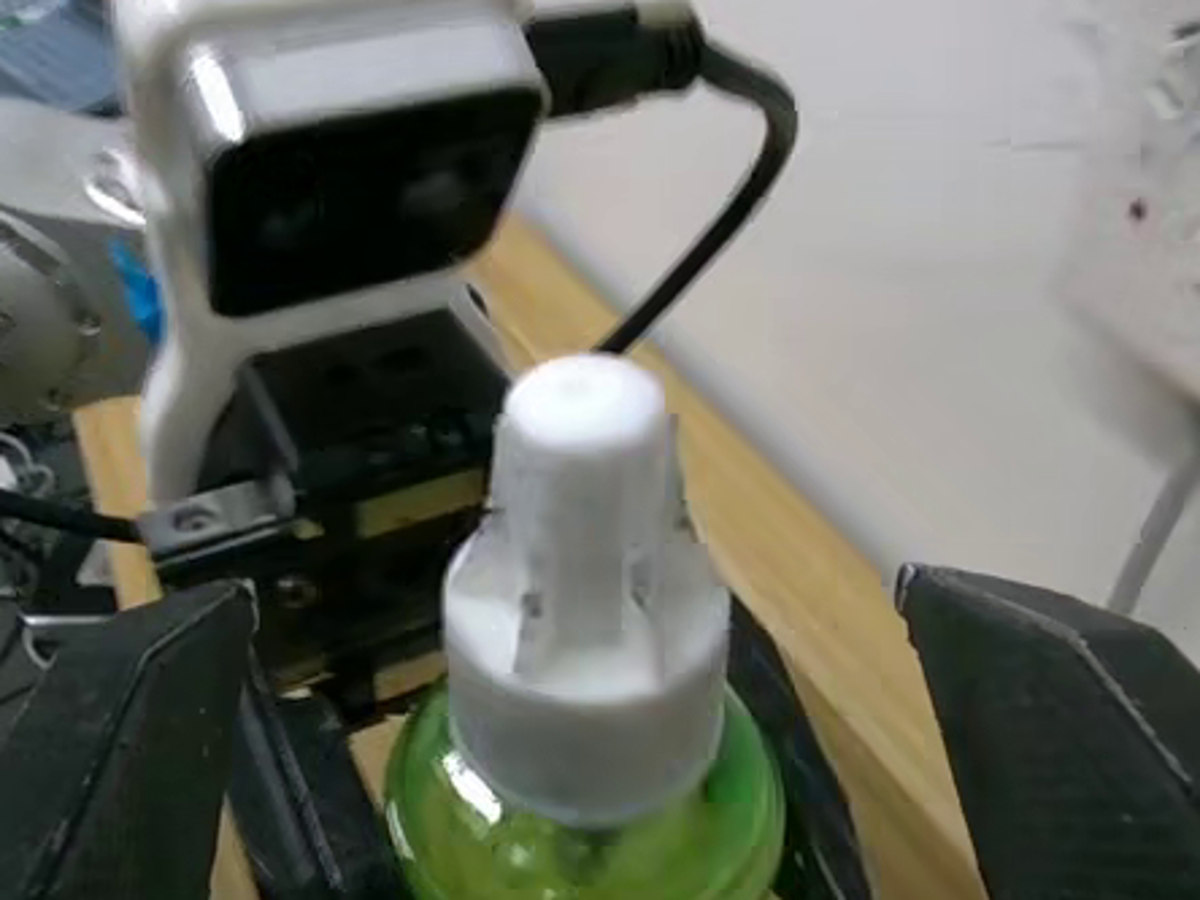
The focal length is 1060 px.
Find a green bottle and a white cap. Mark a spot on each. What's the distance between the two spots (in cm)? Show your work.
Green bottle: pixel (585, 809), depth ≈ 10.0 cm
White cap: pixel (585, 595), depth ≈ 8.8 cm
Gap across the image ≈ 2.1 cm
Depth gap = 10.0 − 8.8 = 1.2 cm
Distance = √(gap across the image² + depth gap²) = √(2.1² + 1.2²) = 2.4 cm
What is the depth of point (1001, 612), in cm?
8.8
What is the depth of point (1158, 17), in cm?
22.5
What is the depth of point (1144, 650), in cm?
7.6
